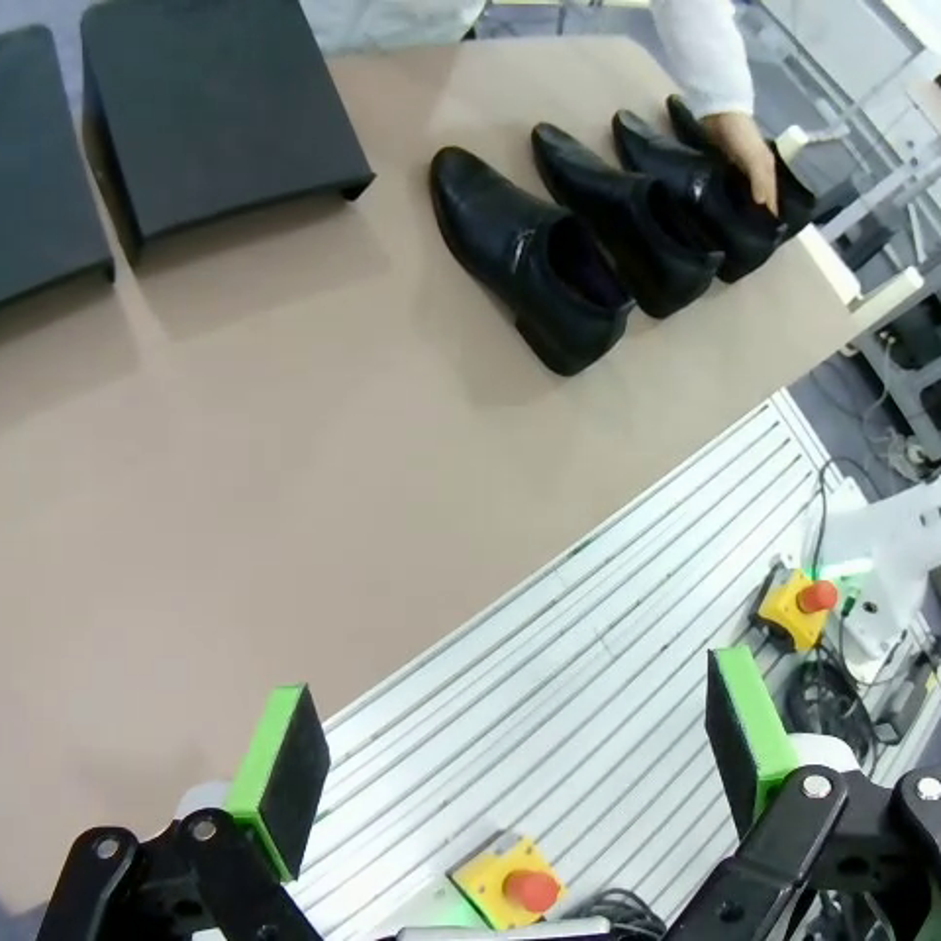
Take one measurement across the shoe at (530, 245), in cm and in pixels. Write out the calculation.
Physical span ~ 10.2 cm
Edges: (485, 284), (569, 213)
Span in pixels = sqrt((569 - 485)**2 + (284 - 213)**2) = 110 px
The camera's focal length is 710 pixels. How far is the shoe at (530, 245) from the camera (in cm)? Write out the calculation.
Distance from the camera = focal length * physical span / span in pixels = 710 * 10.2 / 110 = 65.8 cm
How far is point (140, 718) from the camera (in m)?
0.418
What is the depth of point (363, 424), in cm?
56.6
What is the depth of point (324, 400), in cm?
55.9
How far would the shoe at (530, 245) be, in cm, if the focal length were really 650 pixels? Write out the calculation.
Distance from the camera = focal length * physical span / span in pixels = 650 * 10.2 / 110 = 60.3 cm
